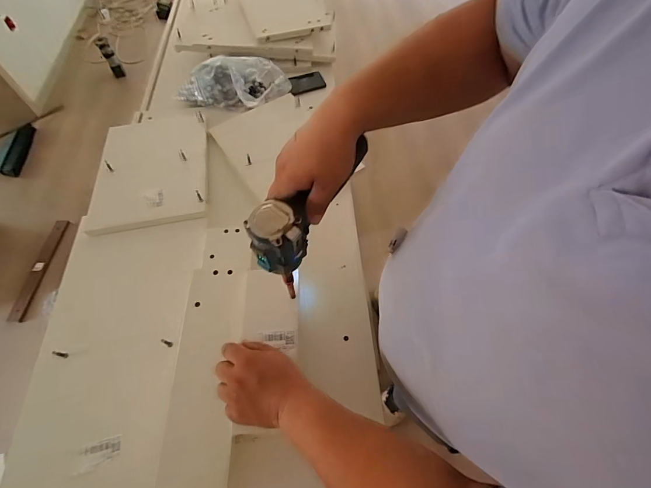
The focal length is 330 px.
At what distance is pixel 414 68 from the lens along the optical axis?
1.188 feet

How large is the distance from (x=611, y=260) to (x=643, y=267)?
14mm

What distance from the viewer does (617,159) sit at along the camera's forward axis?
0.180m

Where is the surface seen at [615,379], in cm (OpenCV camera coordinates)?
(13.8, 6.5, 15.9)

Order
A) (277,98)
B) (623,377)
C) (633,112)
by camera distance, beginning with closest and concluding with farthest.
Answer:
(623,377) < (633,112) < (277,98)

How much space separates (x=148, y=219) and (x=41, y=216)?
1985 mm

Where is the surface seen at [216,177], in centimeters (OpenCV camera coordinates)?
(-25.9, -15.8, 79.0)

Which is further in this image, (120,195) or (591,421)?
(120,195)

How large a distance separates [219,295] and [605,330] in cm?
53.4

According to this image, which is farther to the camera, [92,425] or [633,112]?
[92,425]

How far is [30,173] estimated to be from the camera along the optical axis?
2170 mm

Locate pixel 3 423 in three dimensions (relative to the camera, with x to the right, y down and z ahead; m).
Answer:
(-1.471, 0.819, 1.523)

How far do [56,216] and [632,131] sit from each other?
9.107 ft

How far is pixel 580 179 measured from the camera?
19.5 centimetres

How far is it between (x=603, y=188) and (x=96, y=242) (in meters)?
0.843

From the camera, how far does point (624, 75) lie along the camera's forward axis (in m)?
0.189

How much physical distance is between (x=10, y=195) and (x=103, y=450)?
2282 millimetres

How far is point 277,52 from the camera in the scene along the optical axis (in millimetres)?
1019

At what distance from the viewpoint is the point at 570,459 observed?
0.176 metres

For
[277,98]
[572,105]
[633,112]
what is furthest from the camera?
[277,98]

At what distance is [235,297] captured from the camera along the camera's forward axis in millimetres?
593

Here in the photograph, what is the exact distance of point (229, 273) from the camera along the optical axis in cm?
60.3

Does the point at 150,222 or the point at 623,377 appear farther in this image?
the point at 150,222
